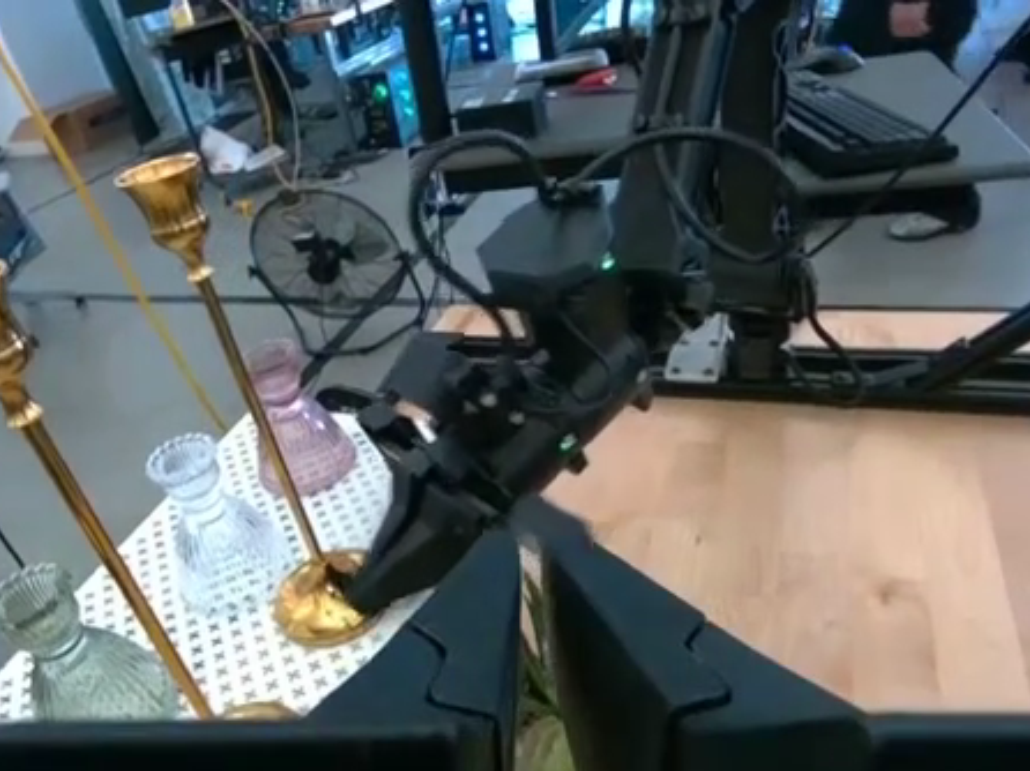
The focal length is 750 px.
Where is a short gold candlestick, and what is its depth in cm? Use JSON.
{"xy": [319, 622], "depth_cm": 38.9}
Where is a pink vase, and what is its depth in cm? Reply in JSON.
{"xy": [315, 442], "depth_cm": 49.4}
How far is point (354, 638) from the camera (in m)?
0.385
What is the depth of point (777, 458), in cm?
63.9
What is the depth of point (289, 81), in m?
4.576
